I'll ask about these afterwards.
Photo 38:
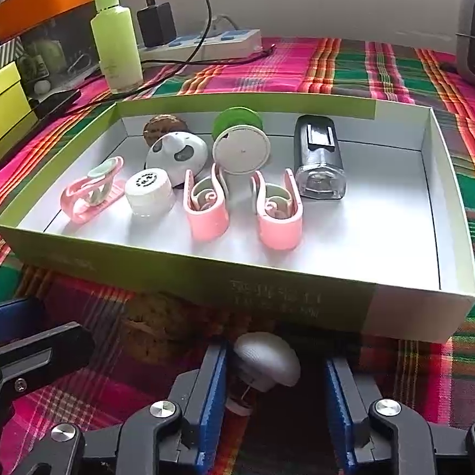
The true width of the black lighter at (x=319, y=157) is 26 mm.
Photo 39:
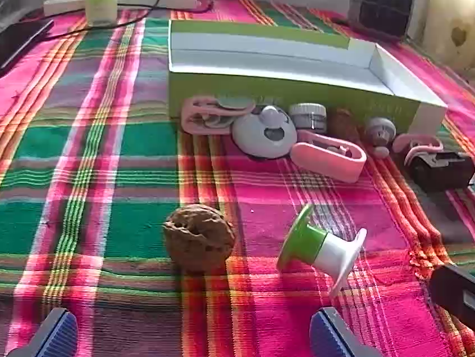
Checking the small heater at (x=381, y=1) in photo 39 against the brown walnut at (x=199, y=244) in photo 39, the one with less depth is the brown walnut.
